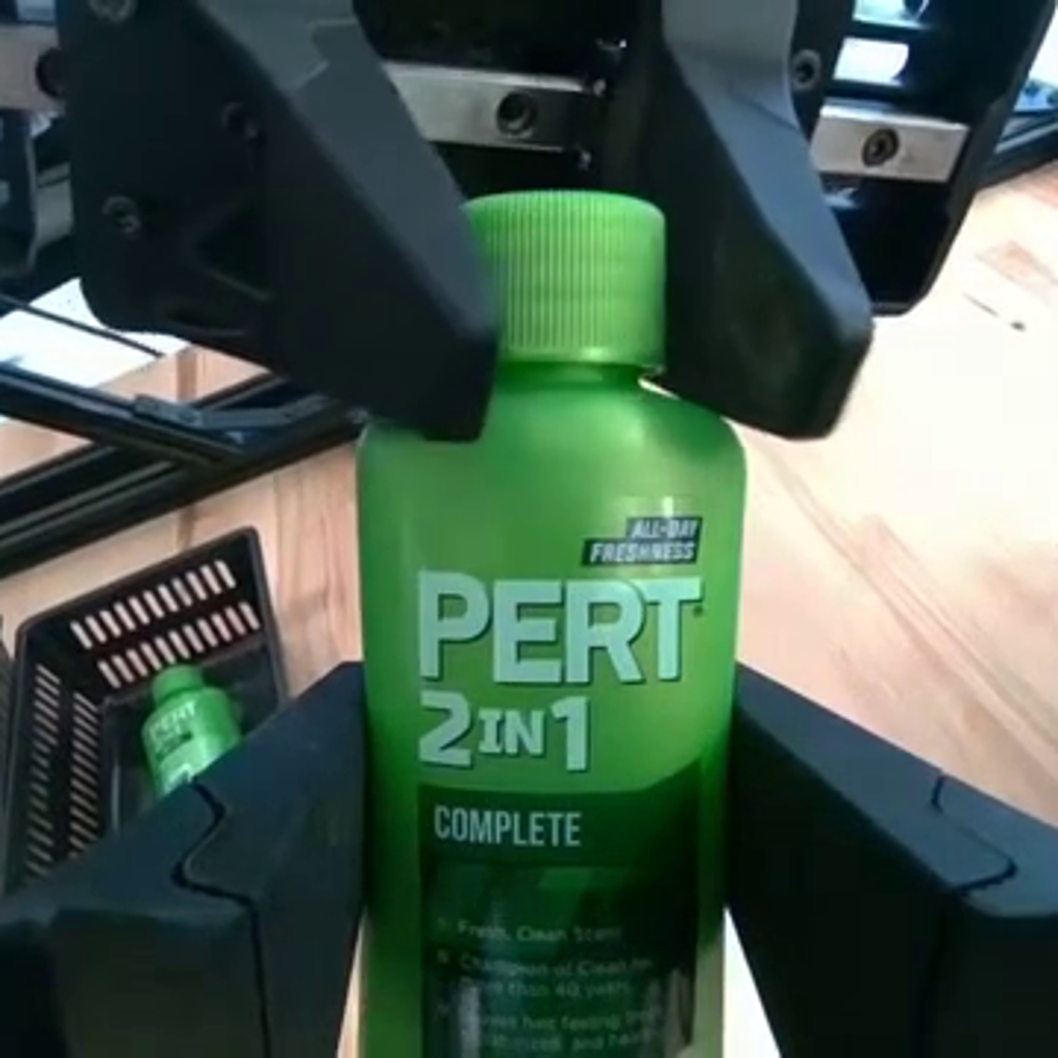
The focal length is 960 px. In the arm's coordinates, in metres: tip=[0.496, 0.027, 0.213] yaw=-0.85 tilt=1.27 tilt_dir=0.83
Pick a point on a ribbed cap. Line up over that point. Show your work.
Ribbed cap: pixel (571, 245)
Where the gripper would land: (548, 691)
Offset right in the picture: about 0.016 m
Offset up in the picture: about 0.007 m
Picture right, in the arm's axes = (cos(yaw), sin(yaw)) = (cos(-0.85), sin(-0.85)) = (0.660, -0.751)
Picture up, in the arm's axes = (-sin(yaw), cos(yaw)) = (0.751, 0.660)
Move = offset right * picture right + offset up * picture up = 0.016 * (0.660, -0.751) + 0.007 * (0.751, 0.660) = (0.016, -0.007) m
Goal = tip + move = (0.496, 0.027) + (0.016, -0.007) = (0.512, 0.020) m
Distance to move = sqrt(0.016^2 + (-0.007)^2) = 0.017 m
Lined up before moving (within 0.02 m)? 0.017 < 0.02, so yes
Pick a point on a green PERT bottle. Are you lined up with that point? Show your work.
Green PERT bottle: pixel (551, 530)
Where the gripper would land: (548, 691)
Offset right in the picture: about 0.008 m
Offset up in the picture: about -0.011 m, after correcting for the viewing angle (in raw pixels, the point is above the landing spot)
Picture right, in the arm's axes = (cos(yaw), sin(yaw)) = (cos(-0.85), sin(-0.85)) = (0.660, -0.751)
Picture up, in the arm's axes = (-sin(yaw), cos(yaw)) = (0.751, 0.660)
Move = offset right * picture right + offset up * picture up = 0.008 * (0.660, -0.751) + (-0.011) * (0.751, 0.660) = (-0.003, -0.013) m
Goal = tip + move = (0.496, 0.027) + (-0.003, -0.013) = (0.493, 0.014) m
Distance to move = sqrt((-0.003)^2 + (-0.013)^2) = 0.013 m
Lined up (within 0.02 m)? 0.013 < 0.02, so yes
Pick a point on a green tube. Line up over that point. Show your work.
Green tube: pixel (192, 733)
Where the gripper would land: (548, 691)
Offset right in the picture: about -0.176 m
Offset up in the picture: about 0.164 m, after correcting for the viewing angle (in raw pixels, the point is below the landing spot)
Picture right, in the arm's axes = (cos(yaw), sin(yaw)) = (cos(-0.85), sin(-0.85)) = (0.660, -0.751)
Picture up, in the arm's axes = (-sin(yaw), cos(yaw)) = (0.751, 0.660)
Move = offset right * picture right + offset up * picture up = -0.176 * (0.660, -0.751) + 0.164 * (0.751, 0.660) = (0.007, 0.240) m
Goal = tip + move = (0.496, 0.027) + (0.007, 0.240) = (0.503, 0.267) m
Distance to move = sqrt(0.007^2 + 0.240^2) = 0.240 m
Lined up before moving (within 0.02 m)? 0.240 >= 0.02, so no
